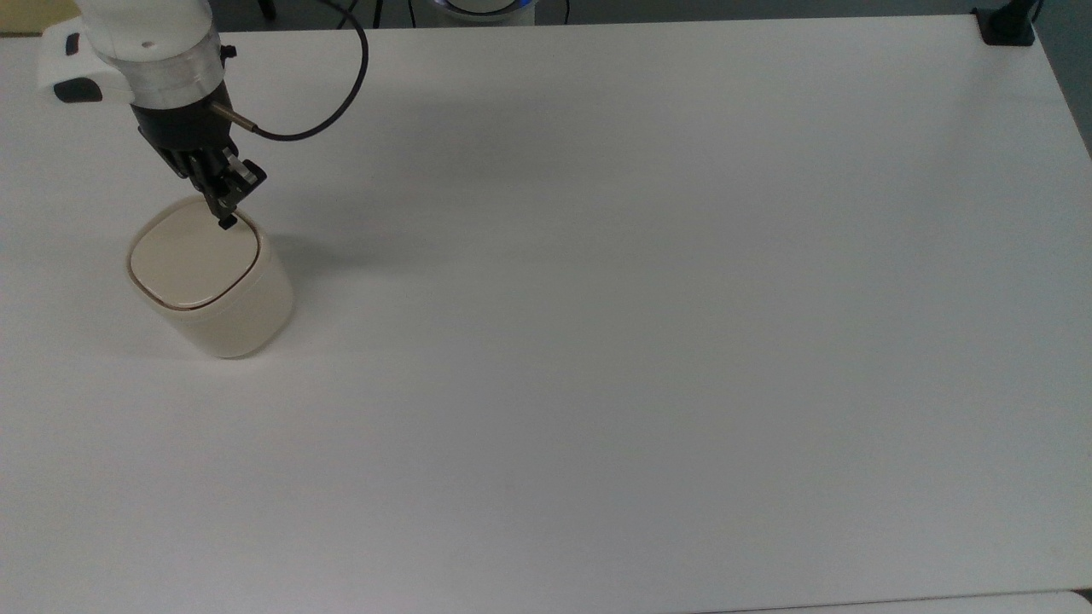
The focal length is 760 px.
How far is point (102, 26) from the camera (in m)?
0.512
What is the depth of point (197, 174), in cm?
67.5
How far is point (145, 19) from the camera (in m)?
0.508
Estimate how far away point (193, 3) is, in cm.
53.3
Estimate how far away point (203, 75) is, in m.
0.569
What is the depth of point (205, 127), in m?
0.612
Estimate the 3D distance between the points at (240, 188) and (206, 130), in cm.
6.1
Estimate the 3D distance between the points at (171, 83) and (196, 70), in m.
0.020
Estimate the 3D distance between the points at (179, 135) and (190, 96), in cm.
4.7
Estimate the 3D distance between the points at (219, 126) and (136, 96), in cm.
7.2
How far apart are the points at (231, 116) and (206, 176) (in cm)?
6.8
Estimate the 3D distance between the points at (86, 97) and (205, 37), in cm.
10.0
